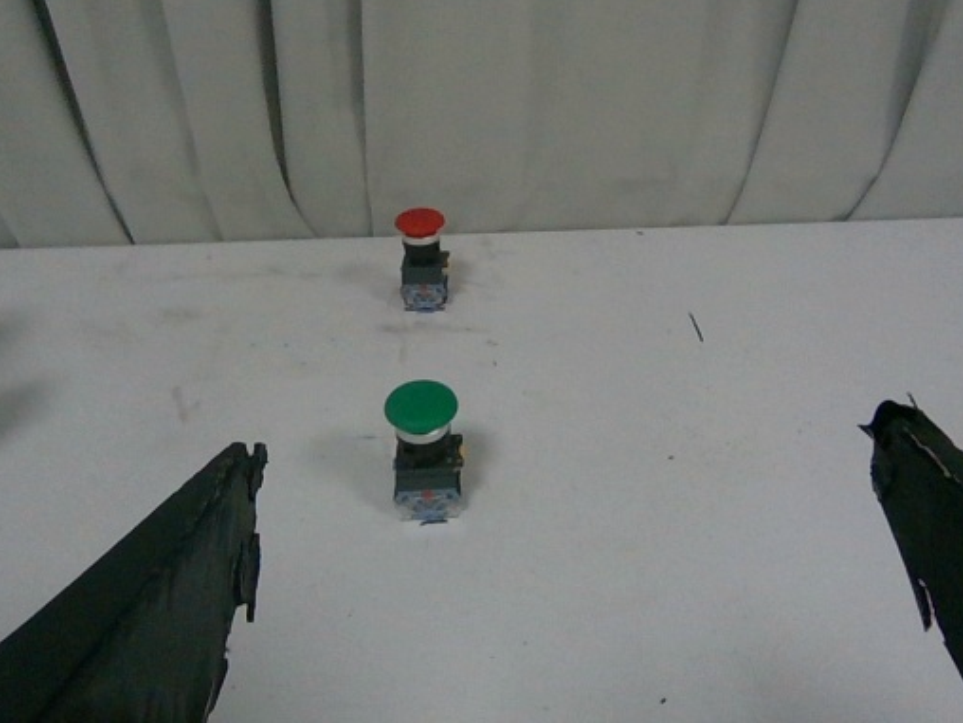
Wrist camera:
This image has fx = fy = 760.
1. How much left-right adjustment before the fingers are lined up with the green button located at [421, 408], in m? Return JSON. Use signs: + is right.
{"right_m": -0.037}
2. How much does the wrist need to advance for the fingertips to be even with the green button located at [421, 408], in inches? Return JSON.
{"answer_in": 9.1}
